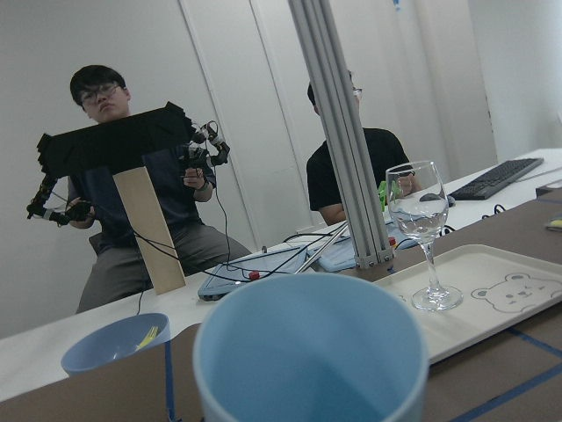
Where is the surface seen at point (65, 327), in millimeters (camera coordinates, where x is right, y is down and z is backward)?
(-630, 333, -1189)

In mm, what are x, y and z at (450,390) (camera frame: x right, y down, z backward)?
(169, 178, -409)

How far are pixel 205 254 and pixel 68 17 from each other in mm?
1672

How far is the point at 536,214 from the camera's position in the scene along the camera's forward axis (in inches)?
31.54

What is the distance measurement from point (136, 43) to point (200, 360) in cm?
256.4

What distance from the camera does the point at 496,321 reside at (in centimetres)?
49.6

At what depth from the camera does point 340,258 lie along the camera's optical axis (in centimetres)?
107.0

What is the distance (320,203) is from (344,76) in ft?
3.525

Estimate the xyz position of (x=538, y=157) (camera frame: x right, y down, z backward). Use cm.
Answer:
(98.0, -21.2, -155.1)

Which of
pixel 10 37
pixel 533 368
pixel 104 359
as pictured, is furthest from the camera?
pixel 10 37

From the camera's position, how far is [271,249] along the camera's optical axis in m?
1.360

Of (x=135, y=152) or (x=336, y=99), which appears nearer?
(x=336, y=99)

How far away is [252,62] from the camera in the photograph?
8.443 feet

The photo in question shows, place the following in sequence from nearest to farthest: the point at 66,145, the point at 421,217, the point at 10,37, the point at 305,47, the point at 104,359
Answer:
the point at 421,217, the point at 305,47, the point at 104,359, the point at 66,145, the point at 10,37

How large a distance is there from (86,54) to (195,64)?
602 millimetres

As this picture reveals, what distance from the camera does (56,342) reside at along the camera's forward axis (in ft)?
3.584

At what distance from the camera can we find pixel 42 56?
222.1 cm

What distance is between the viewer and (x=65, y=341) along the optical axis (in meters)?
1.083

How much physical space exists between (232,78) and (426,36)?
4.148 ft

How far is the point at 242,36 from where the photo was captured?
2.536 metres

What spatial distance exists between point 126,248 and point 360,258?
113.4 cm

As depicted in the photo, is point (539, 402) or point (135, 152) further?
point (135, 152)
